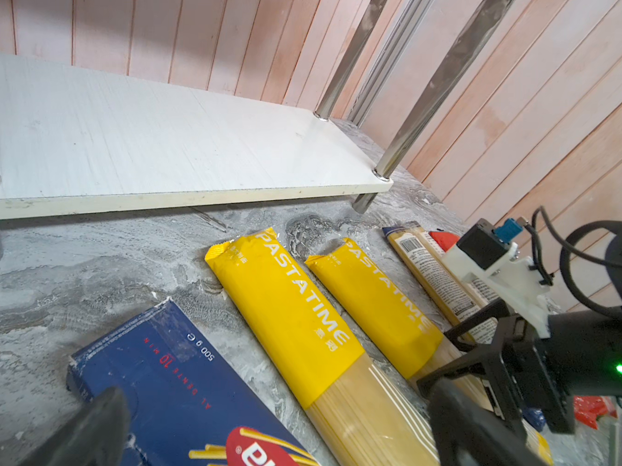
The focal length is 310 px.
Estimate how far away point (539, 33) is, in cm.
62.0
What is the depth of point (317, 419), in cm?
23.2
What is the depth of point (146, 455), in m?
0.159
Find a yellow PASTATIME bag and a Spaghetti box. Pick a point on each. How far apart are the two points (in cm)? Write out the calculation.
Yellow PASTATIME bag: pixel (306, 337), depth ≈ 25.9 cm
Spaghetti box: pixel (208, 439), depth ≈ 17.0 cm
Gap across the image ≈ 6.6 cm
Depth gap = 25.9 − 17.0 = 8.9 cm
Total distance = √(gap across the image² + depth gap²) = √(6.6² + 8.9²) = 11.1 cm
